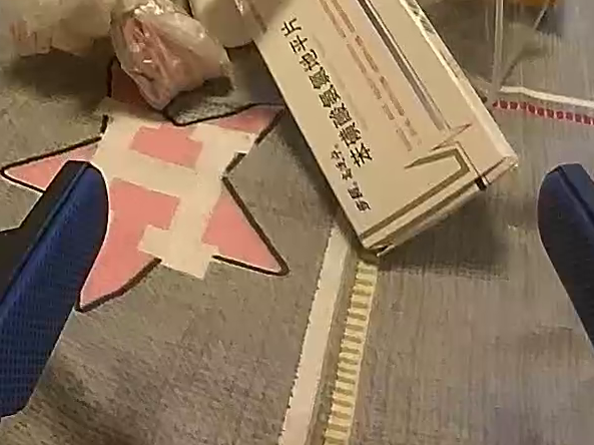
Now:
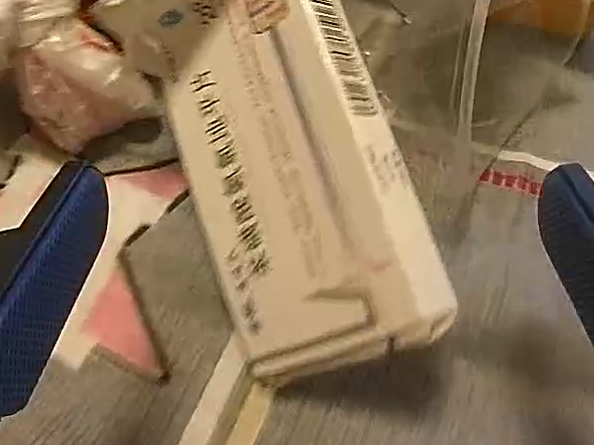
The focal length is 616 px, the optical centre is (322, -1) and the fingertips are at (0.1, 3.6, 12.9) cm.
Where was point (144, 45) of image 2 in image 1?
[231, 7]
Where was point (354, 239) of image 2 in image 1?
[439, 115]
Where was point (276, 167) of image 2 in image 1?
[367, 78]
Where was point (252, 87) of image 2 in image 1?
[337, 24]
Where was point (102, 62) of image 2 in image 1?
[190, 25]
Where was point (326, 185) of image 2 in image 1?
[411, 82]
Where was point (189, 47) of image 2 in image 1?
[273, 4]
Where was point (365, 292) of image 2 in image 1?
[455, 149]
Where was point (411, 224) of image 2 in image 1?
[476, 102]
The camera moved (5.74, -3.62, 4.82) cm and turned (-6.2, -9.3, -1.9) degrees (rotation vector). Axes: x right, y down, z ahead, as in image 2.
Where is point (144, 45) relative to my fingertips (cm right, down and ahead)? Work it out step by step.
Match in image 1: (231, 7)
Lens distortion: small
Without the rotation = (231, 7) rotated by (6.2, 9.3, 1.9) degrees = (332, -61)
Shift in x = 332 − 144 = 188 px
Pixels from centre = 332 − 322 = 10 px
Depth = (focal length × move right − pixels from centre × move ahead) / shift = (616 × 5.74 − 10 × 4.82) / 188 = (3535.84 − 48.2) / 188 = 3487.64 / 188 = 18.6 cm
Right of the camera = (x − centre x) × depth / focal length = (144 − 322) × 18.6 / 616 = -5.4 cm
Down from the camera = (y − centre y) × depth / focal length = (45 − (-1)) × 18.6 / 616 = 1.4 cm
From the fingertips = (right, down, depth) − fingertips = (-5.4, 1.4, 18.6) − (0.1, 3.6, 12.9) = (-5.5, -2.2, 5.7) cm
If I closed now, would that point be between the fingertips? no
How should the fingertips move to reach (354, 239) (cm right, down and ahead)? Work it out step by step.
Match in image 1: (439, 115)
Lens distortion: large, but it mostly cancels out here
Without the rotation = (439, 115) rotated by (6.2, 9.3, 1.9) degrees = (541, 56)
Shift in x = 541 − 354 = 187 px
Pixels from centre = 541 − 322 = 219 px
Depth = (focal length × move right − pixels from centre × move ahead) / shift = (616 × 5.74 − 219 × 4.82) / 187 = (3535.84 − 1055.58) / 187 = 2480.26 / 187 = 13.3 cm
Right of the camera ≈ 0.7 cm
Down from the camera ≈ 5.5 cm
From the fingertips = (right, down, depth) − fingertips = (0.7, 5.5, 13.3) − (0.1, 3.6, 12.9) = (0.6, 1.9, 0.4) cm
If I closed now, would that point be between the fingertips? no
